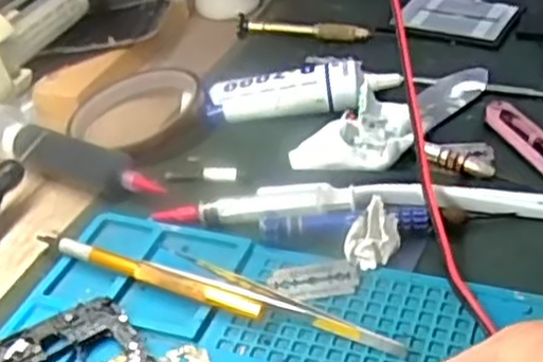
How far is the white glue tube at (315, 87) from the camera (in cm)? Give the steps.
Edge pixels: (206, 101), (401, 78)
True size: about 11.8 cm
Size in pixels = sqrt((401 - 206)^2 + (101 - 78)^2) = 196 px
Focal length: about 770 px
Distance from the camera = focal length * true size / size in pixels = 770 * 11.8 / 196 = 46.4 cm
